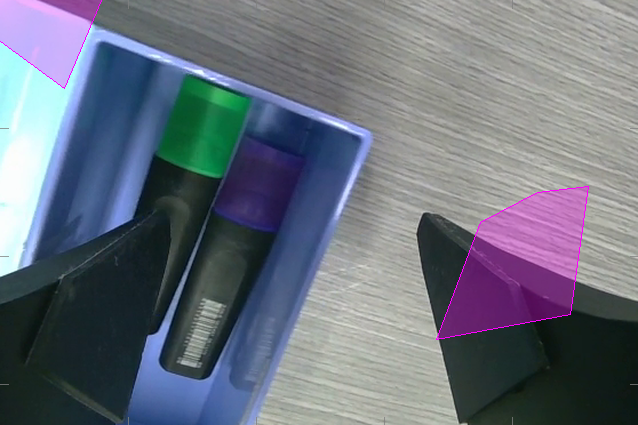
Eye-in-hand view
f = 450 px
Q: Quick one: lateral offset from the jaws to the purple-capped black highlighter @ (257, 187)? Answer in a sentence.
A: Compared with the fingertips, the purple-capped black highlighter @ (257, 187) sits off to the side by 1.2 cm left.
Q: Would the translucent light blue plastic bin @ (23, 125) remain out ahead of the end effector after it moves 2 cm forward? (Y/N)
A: Y.
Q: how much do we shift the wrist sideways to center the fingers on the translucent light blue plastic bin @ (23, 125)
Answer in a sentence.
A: In the left-right direction, the translucent light blue plastic bin @ (23, 125) is displaced from the claw by 10.8 cm left.
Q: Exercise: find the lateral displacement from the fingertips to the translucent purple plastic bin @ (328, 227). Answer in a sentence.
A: Laterally, the translucent purple plastic bin @ (328, 227) lies away from the gripper tips by 1.1 cm right.
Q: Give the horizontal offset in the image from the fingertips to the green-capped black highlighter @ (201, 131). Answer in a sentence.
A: The side-to-side move that centers the gripper on the green-capped black highlighter @ (201, 131) is 3.1 cm left.
